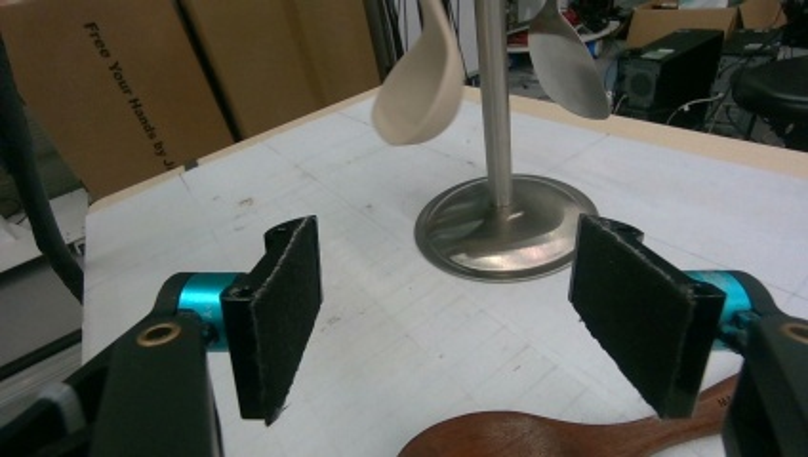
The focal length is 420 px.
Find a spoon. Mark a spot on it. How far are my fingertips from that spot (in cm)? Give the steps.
Where the fingertips would meet: at (437, 251), depth ~ 11.2 cm
Spoon: at (416, 107), depth ~ 28.8 cm
Forward = object depth - fingertip depth = 28.8 - 11.2 = 17.6 cm
Right of the fingertips ~ -0.1 cm
Down from the fingertips ~ -9.0 cm
Total distance = sqrt(forward**2 + right**2 + down**2) = sqrt(17.6**2 + (-0.1)**2 + (-9.0)**2) = 19.8 cm
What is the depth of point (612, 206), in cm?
33.3
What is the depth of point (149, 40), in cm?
161.6
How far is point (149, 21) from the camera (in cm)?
159.4
